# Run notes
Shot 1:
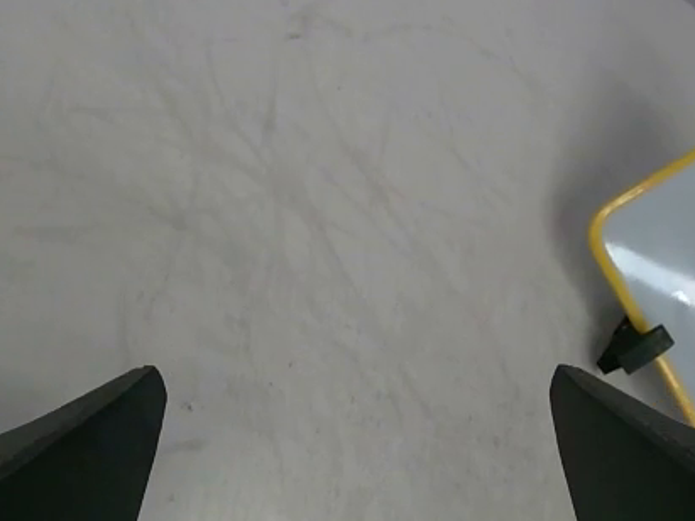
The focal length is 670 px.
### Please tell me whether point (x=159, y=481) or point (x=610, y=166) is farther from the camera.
point (x=610, y=166)

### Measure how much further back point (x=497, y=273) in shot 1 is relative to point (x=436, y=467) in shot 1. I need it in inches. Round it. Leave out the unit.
2

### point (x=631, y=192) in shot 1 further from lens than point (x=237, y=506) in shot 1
yes

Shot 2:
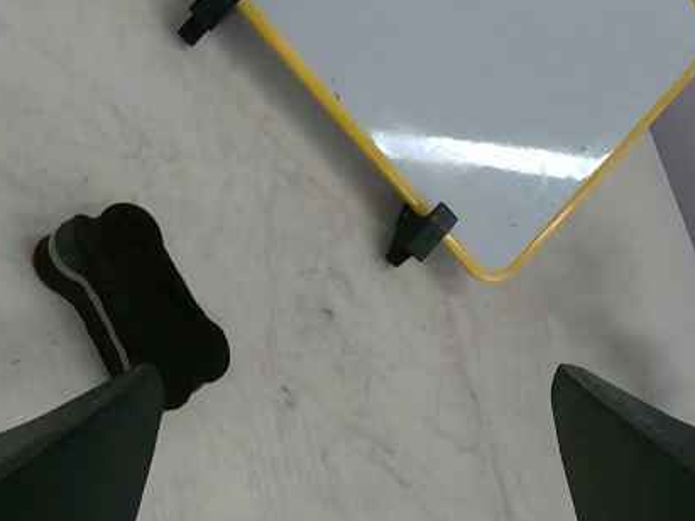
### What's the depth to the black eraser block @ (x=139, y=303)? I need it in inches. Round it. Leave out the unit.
9

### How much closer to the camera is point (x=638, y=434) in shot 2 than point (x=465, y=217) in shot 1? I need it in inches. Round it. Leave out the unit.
10

